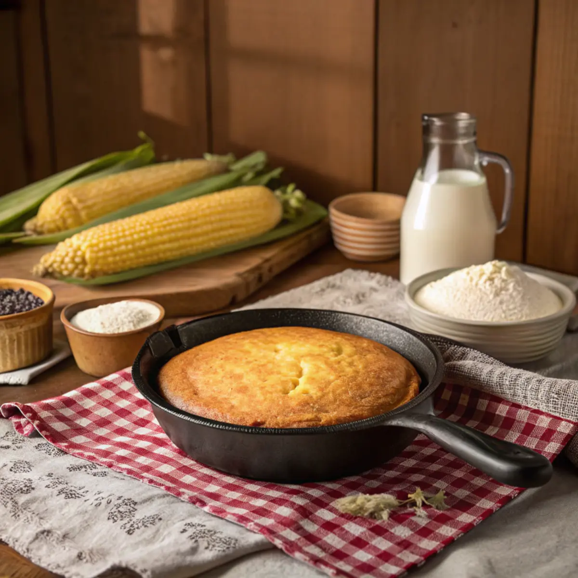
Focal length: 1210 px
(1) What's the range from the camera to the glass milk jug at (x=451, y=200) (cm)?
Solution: I'd say 104.6 cm.
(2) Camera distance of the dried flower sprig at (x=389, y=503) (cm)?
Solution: I'd estimate 75.4 cm.
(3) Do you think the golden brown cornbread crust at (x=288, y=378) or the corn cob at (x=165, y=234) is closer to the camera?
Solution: The golden brown cornbread crust.
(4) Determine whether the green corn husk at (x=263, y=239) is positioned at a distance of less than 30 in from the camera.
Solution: no
